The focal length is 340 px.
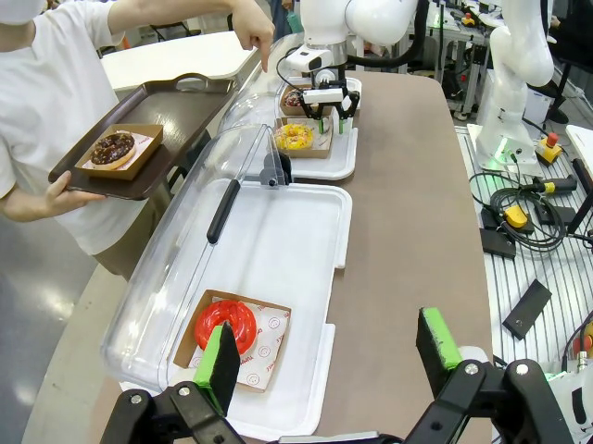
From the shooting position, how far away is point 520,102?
0.743 meters

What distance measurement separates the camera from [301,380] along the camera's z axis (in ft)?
1.412

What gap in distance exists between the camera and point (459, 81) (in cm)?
233.1

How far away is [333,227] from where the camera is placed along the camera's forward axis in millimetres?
597

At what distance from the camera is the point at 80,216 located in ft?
2.136

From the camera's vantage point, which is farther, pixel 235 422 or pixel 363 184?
pixel 363 184

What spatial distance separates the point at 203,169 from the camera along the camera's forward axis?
48.0 centimetres

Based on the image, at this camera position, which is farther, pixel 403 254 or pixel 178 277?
pixel 403 254

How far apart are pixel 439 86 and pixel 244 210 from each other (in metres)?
0.750

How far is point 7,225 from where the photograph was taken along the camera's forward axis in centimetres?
201.1

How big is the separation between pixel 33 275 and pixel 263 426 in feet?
6.906

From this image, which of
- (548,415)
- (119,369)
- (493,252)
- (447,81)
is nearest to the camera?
(548,415)

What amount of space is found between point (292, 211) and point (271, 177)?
0.250 ft

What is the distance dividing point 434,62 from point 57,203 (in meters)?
2.932

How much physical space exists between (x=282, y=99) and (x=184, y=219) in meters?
0.561

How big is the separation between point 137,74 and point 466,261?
1472mm

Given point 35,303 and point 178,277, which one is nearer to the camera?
point 178,277

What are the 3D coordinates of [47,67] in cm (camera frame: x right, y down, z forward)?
(-48.1, -30.8, 47.2)

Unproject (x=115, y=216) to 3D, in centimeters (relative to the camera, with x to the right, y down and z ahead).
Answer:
(-43.2, -2.3, 72.7)

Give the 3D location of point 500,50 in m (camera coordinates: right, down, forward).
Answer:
(0.548, -0.471, 0.692)

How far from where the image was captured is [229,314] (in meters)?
0.475

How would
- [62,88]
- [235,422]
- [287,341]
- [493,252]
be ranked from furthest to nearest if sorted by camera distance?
[493,252] → [62,88] → [287,341] → [235,422]

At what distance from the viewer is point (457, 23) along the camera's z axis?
1.916 m
